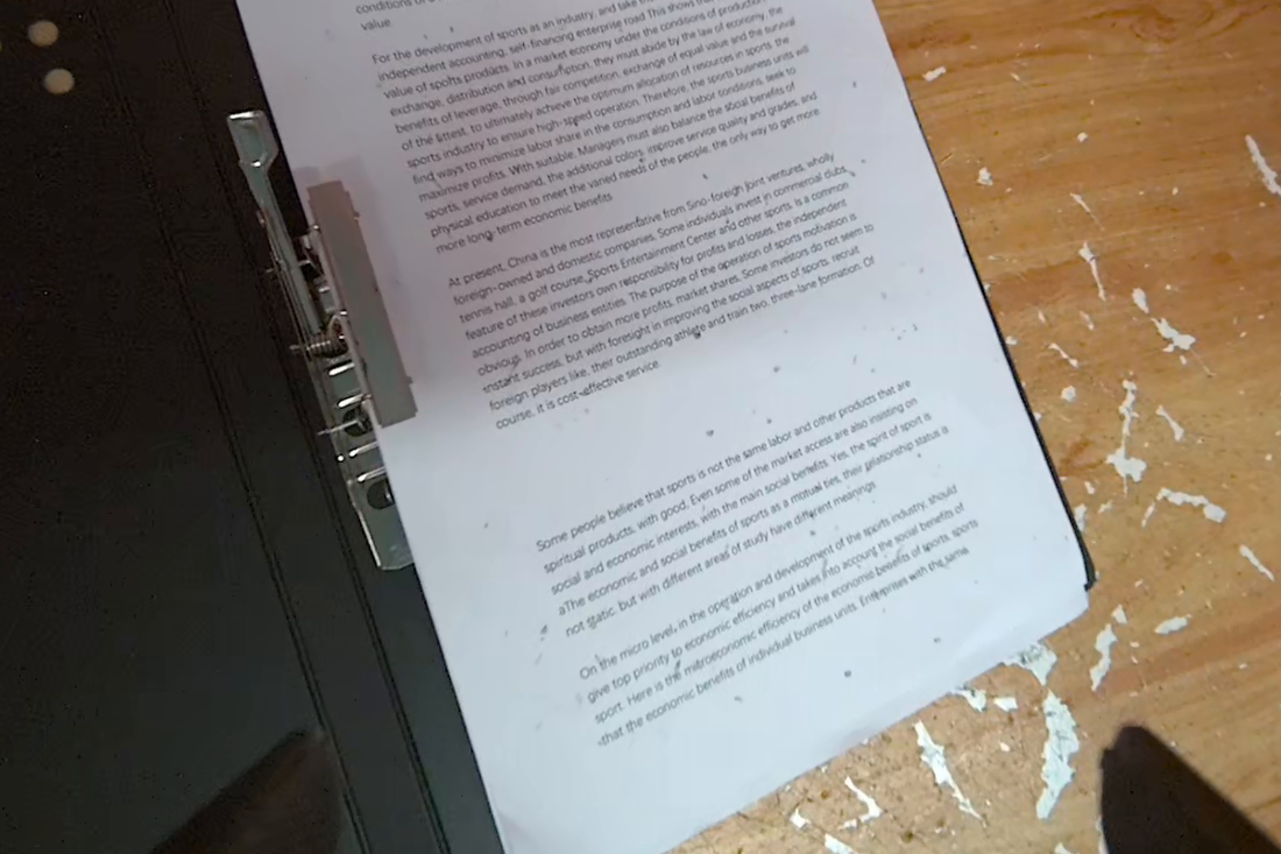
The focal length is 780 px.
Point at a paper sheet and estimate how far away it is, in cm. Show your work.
Position in the image: (738, 520)
Edges: (418, 404), (957, 233)
Size in pixels = √((957 − 418)² + (404 − 233)²) = 565 px
True size ≈ 20.2 cm
Depth = focal length × true size ÷ size in pixels = 780 × 20.2 ÷ 565 = 27.9 cm
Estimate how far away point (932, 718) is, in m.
0.272
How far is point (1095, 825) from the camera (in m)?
0.280
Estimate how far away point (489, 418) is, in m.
0.250
